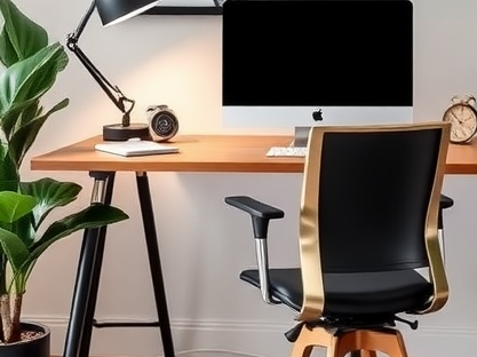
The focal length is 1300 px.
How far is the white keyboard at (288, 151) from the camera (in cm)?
353.3
